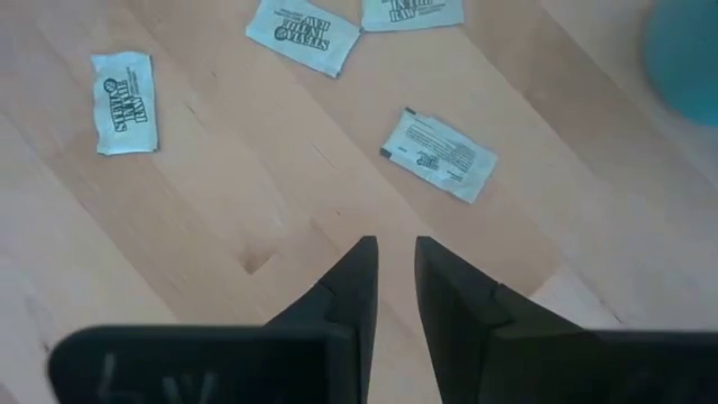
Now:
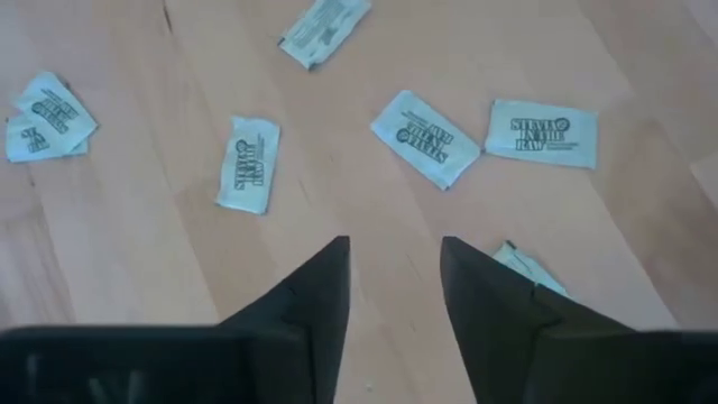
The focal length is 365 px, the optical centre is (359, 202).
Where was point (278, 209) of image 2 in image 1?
[171, 140]
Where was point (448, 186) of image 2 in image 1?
[337, 72]
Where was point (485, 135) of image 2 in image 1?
[360, 14]
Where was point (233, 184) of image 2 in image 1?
[113, 128]
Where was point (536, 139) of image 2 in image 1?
[407, 7]
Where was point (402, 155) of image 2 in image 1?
[284, 53]
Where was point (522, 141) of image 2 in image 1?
[395, 12]
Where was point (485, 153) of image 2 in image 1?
[364, 31]
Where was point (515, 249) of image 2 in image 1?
[415, 114]
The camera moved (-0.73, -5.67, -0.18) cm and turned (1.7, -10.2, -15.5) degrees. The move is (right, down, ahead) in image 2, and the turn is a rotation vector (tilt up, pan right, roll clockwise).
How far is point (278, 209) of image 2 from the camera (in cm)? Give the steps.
In image 1: (171, 140)
Lens distortion: small
With the camera's turn undone = (171, 140) rotated by (-1.7, 10.2, 15.5) degrees = (267, 119)
Disparity in y = 119 - 209 = -90 px
Pixels from centre = 119 - 202 = -83 px
Depth = (focal length * move down - pixels from centre * move ahead) / disparity = (365 * (-5.67) - (-83) * (-0.18)) / (-90) = (-2069.55 - 14.94) / (-90) = -2084.49 / (-90) = 23.2 cm
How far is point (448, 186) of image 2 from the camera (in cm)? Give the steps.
In image 1: (337, 72)
Lens distortion: small
With the camera's turn undone = (337, 72) rotated by (-1.7, 10.2, 15.5) degrees = (436, 90)
Disparity in y = 90 - 186 = -96 px
Pixels from centre = 90 - 202 = -112 px
Depth = (focal length * move down - pixels from centre * move ahead) / disparity = (365 * (-5.67) - (-112) * (-0.18)) / (-96) = (-2069.55 - 20.16) / (-96) = -2089.71 / (-96) = 21.8 cm
